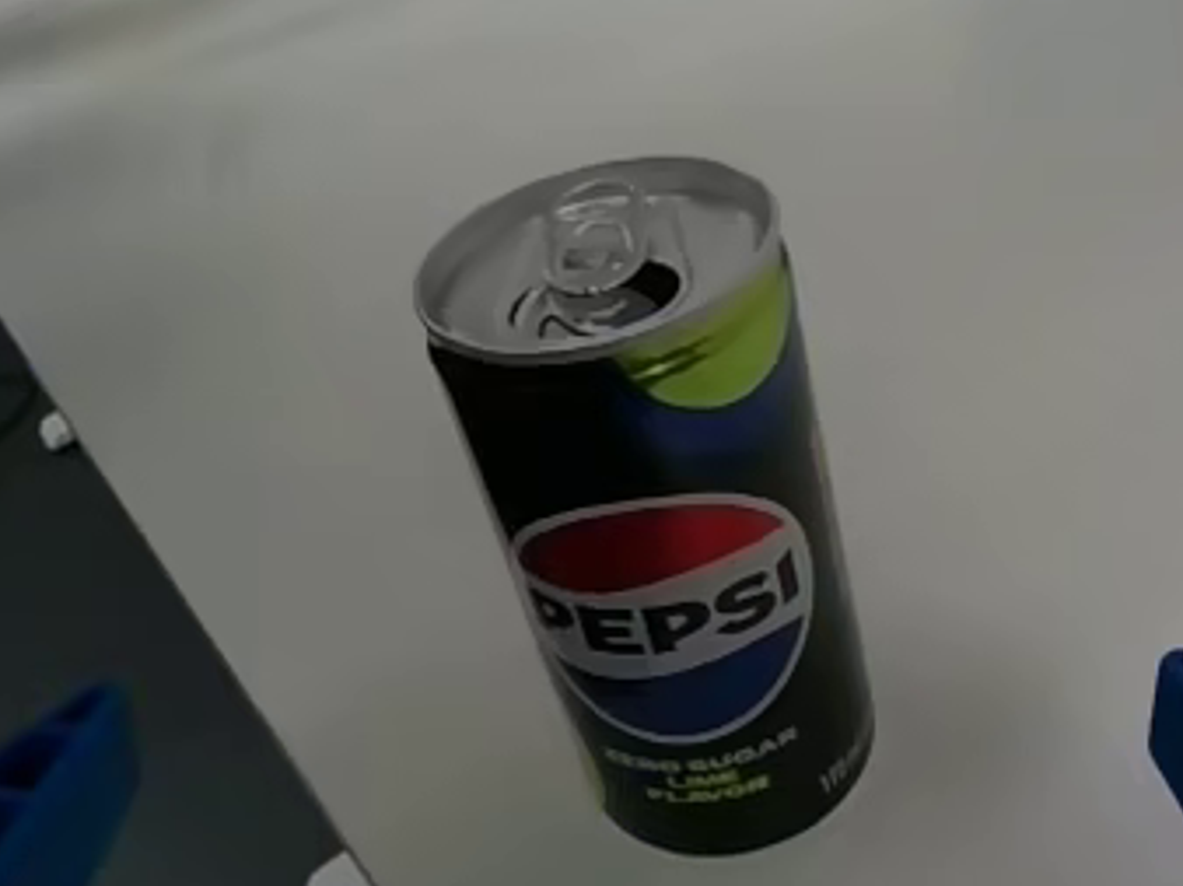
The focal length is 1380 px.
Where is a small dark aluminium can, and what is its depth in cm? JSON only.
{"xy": [635, 397], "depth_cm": 17.5}
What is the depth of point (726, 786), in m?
0.21
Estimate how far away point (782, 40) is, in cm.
51.6
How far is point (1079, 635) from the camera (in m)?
0.24
